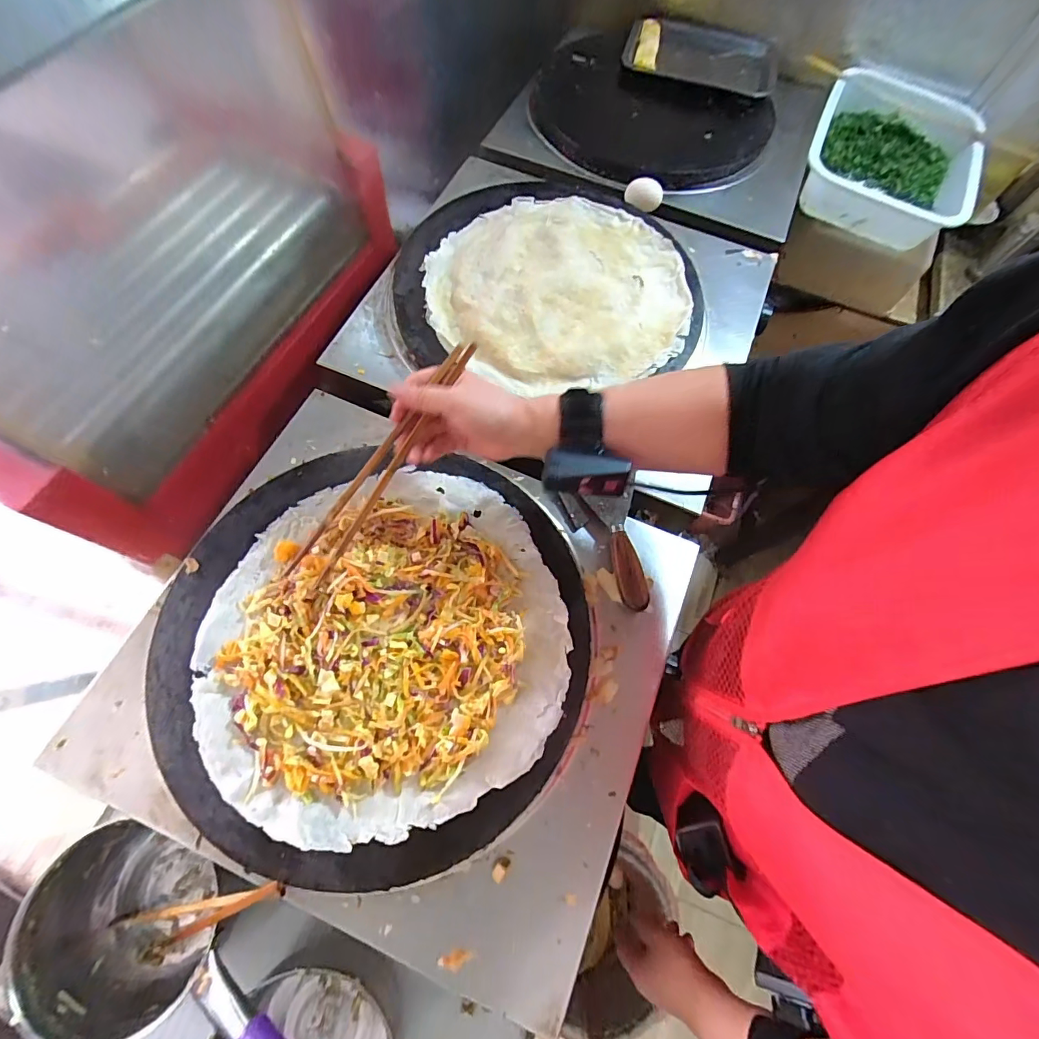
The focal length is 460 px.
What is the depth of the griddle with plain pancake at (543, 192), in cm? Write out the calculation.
Opposite edges: (392, 276), (700, 280)
Physical span ≈ 39.5 cm
Apparent span = sqrt((700 - 392)^2 + (280 - 276)^2) = 308 px
Distance from the camera = focal length * physical span / apparent span = 460 * 39.5 / 308 = 59.0 cm
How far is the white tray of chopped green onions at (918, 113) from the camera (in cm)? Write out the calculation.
Opposite edges: (814, 134), (977, 197)
Physical span ≈ 29.0 cm
Apparent span = sqrt((977 - 814)^2 + (197 - 134)^2) = 175 px
Distance from the camera = focal length * physical span / apparent span = 460 * 29.0 / 175 = 76.2 cm
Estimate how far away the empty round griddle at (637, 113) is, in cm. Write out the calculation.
Opposite edges: (538, 74), (754, 163)
Physical span ≈ 38.8 cm
Apparent span = sqrt((754 - 538)^2 + (163 - 74)^2) = 234 px
Distance from the camera = focal length * physical span / apparent span = 460 * 38.8 / 234 = 76.3 cm
